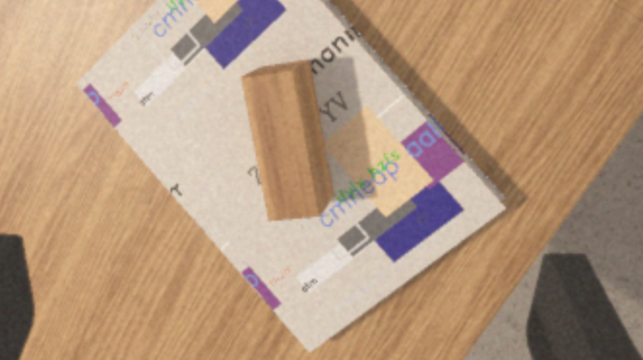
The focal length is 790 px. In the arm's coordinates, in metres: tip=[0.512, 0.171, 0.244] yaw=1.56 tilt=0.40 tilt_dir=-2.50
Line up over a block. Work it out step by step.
Block: at (289, 140)
Spot straight below the gripper: (435, 41)
Gap right in the image ≈ -0.063 m
Gap up in the image ≈ -0.047 m
Image right, in the arm's axes = (cos(yaw), sin(yaw)) = (cos(1.56), sin(1.56)) = (0.011, 1.000)
Image up, in the arm's axes = (-sin(yaw), cos(yaw)) = (-1.000, 0.011)
Move = gap right × image right + gap up × image up = -0.063 × (0.011, 1.000) + (-0.047) × (-1.000, 0.011) = (0.046, -0.064) m
Target = tip + move = (0.512, 0.171) + (0.046, -0.064) = (0.558, 0.107) m
Length of the move = √(0.046² + (-0.064)²) = 0.079 m
Already lined up (within 0.02 m)? 0.079 ≥ 0.02, so no
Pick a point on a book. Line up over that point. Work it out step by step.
Book: at (365, 126)
Spot straight below the gripper: (435, 41)
Gap right in the image ≈ -0.032 m
Gap up in the image ≈ -0.045 m
Image right, in the arm's axes = (cos(yaw), sin(yaw)) = (cos(1.56), sin(1.56)) = (0.011, 1.000)
Image up, in the arm's axes = (-sin(yaw), cos(yaw)) = (-1.000, 0.011)
Move = gap right × image right + gap up × image up = -0.032 × (0.011, 1.000) + (-0.045) × (-1.000, 0.011) = (0.045, -0.032) m
Target = tip + move = (0.512, 0.171) + (0.045, -0.032) = (0.557, 0.139) m
Length of the move = √(0.045² + (-0.032)²) = 0.055 m
Already lined up (within 0.02 m)? 0.055 ≥ 0.02, so no
